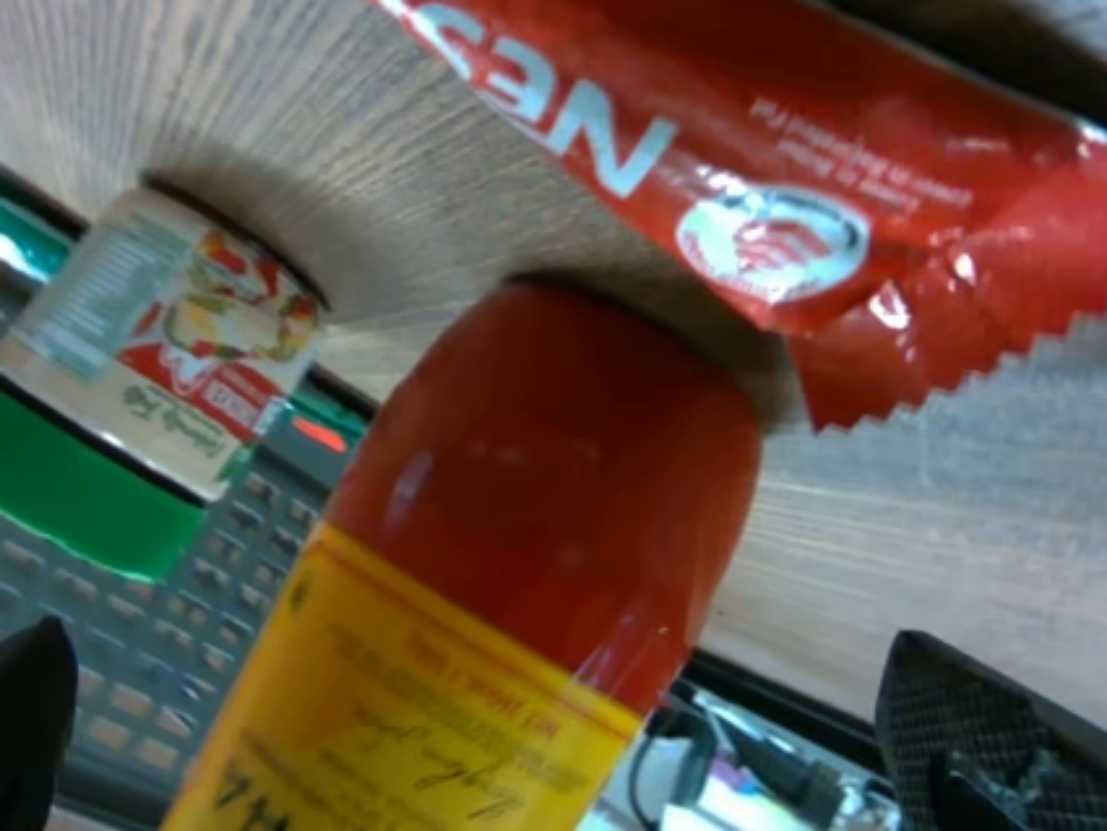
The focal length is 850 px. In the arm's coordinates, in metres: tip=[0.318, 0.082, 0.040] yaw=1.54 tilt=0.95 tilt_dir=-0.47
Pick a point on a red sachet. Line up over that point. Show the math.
Red sachet: at (915, 217)
Spot straight below the gripper: (699, 283)
Offset right in the image ≈ 0.011 m
Offset up in the image ≈ 0.045 m
Image right, in the arm's axes = (cos(yaw), sin(yaw)) = (cos(1.54), sin(1.54)) = (0.031, 1.000)
Image up, in the arm's axes = (-sin(yaw), cos(yaw)) = (-1.000, 0.031)
Move = offset right × image right + offset up × image up = 0.011 × (0.031, 1.000) + 0.045 × (-1.000, 0.031) = (-0.045, 0.012) m
Target = tip + move = (0.318, 0.082) + (-0.045, 0.012) = (0.273, 0.094) m
Distance to move = √((-0.045)² + 0.012²) = 0.047 m
Lined up before moving (within 0.02 m)? 0.047 ≥ 0.02, so no
